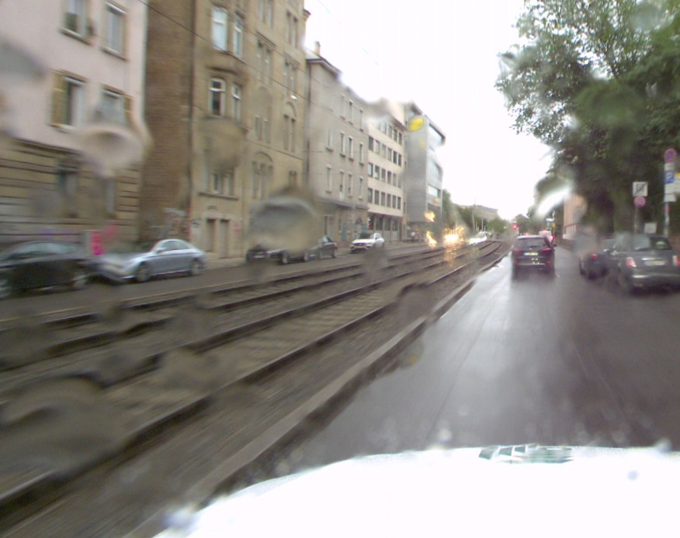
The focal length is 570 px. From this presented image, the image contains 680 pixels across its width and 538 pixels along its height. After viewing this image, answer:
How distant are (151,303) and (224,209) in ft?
70.9

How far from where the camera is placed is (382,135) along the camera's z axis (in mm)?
72560

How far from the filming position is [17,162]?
22064mm

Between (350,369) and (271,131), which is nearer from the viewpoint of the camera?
(350,369)

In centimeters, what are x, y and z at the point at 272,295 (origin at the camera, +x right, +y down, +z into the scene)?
(-136, 56, 1405)

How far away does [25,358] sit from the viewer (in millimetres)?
8064

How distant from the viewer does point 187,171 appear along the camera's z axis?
3082cm

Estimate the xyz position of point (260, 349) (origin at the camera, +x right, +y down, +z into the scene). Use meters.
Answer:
(-0.96, 1.07, 8.49)

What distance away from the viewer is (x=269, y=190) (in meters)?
39.2

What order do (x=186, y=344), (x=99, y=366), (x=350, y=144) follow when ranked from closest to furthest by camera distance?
(x=99, y=366)
(x=186, y=344)
(x=350, y=144)

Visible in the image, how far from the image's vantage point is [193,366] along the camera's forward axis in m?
7.54

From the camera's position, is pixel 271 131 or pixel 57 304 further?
pixel 271 131

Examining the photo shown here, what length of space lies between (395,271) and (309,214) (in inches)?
995

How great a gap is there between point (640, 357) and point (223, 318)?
7313 mm

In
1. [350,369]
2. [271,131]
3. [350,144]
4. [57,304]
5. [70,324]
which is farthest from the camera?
[350,144]

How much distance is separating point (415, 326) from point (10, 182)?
1736cm

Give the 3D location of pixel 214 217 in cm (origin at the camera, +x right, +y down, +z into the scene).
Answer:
(-605, -274, 3295)

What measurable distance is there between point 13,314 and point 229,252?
21395mm

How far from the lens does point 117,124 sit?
26.3m

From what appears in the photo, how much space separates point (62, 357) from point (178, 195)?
23.4 m

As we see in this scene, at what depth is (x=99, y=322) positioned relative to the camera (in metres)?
11.5

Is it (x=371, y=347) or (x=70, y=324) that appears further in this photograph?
(x=70, y=324)

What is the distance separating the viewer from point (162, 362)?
24.8 ft
